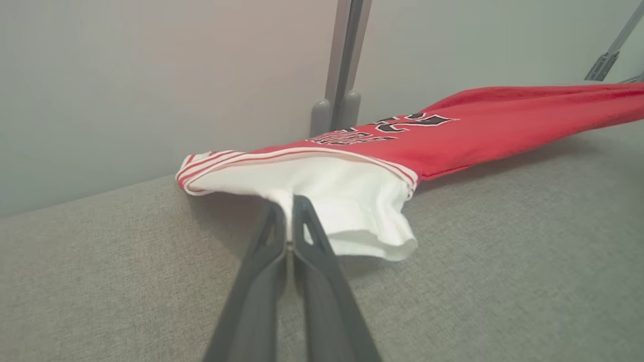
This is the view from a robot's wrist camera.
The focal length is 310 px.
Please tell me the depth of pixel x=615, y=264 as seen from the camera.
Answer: 214mm.
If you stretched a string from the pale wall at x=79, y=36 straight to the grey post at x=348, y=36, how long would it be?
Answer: 392mm.
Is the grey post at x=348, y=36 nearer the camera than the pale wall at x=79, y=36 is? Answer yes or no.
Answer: No.
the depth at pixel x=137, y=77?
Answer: 390mm.
